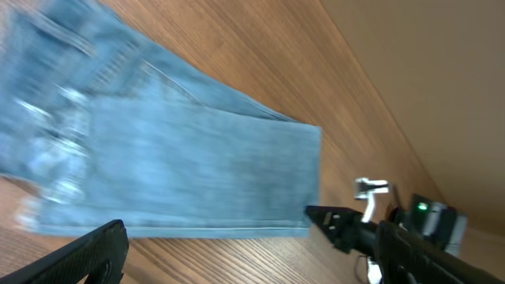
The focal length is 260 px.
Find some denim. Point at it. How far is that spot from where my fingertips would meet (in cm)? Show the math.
Where the fingertips would meet: at (250, 233), depth: about 9.5 cm
Denim: at (144, 146), depth: about 35.3 cm
Forward = object depth - fingertip depth = 35.3 - 9.5 = 25.8 cm
Right of the fingertips: about -14.9 cm
Down from the fingertips: about -2.9 cm
Total distance = sqrt(forward^2 + right^2 + down^2) = sqrt(25.8^2 + (-14.9)^2 + (-2.9)^2) = 29.9 cm
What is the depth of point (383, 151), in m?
0.69
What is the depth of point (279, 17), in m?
0.50
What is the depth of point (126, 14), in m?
0.35
